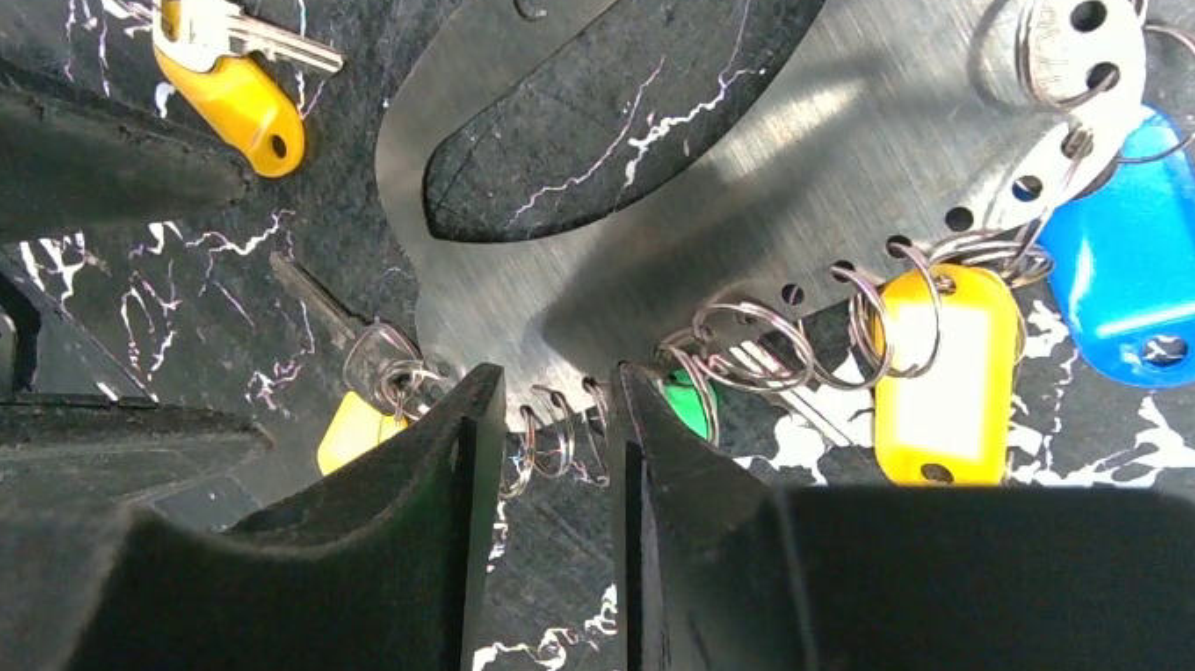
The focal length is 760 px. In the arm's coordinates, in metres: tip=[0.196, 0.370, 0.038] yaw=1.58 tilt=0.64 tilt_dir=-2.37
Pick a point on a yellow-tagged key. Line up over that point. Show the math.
Yellow-tagged key: at (944, 406)
Where the gripper would land: (594, 339)
Error right in the image ≈ 0.069 m
Error up in the image ≈ 0.004 m
Image right, in the arm's axes = (cos(yaw), sin(yaw)) = (cos(1.58), sin(1.58)) = (-0.009, 1.000)
Image up, in the arm's axes = (-sin(yaw), cos(yaw)) = (-1.000, -0.009)
Move = error right × image right + error up × image up = 0.069 × (-0.009, 1.000) + 0.004 × (-1.000, -0.009) = (-0.005, 0.069) m
New position = tip + move = (0.196, 0.370) + (-0.005, 0.069) = (0.191, 0.439) m
Distance to move = √((-0.005)² + 0.069²) = 0.069 m
Lined up already (within 0.02 m)? 0.069 ≥ 0.02, so no
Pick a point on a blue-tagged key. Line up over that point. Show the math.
Blue-tagged key: at (1141, 278)
Where the gripper would land: (594, 339)
Error right in the image ≈ 0.092 m
Error up in the image ≈ 0.033 m
Image right, in the arm's axes = (cos(yaw), sin(yaw)) = (cos(1.58), sin(1.58)) = (-0.009, 1.000)
Image up, in the arm's axes = (-sin(yaw), cos(yaw)) = (-1.000, -0.009)
Move = error right × image right + error up × image up = 0.092 × (-0.009, 1.000) + 0.033 × (-1.000, -0.009) = (-0.034, 0.092) m
New position = tip + move = (0.196, 0.370) + (-0.034, 0.092) = (0.162, 0.462) m
Distance to move = √((-0.034)² + 0.092²) = 0.098 m
Lined up already (within 0.02 m)? 0.098 ≥ 0.02, so no
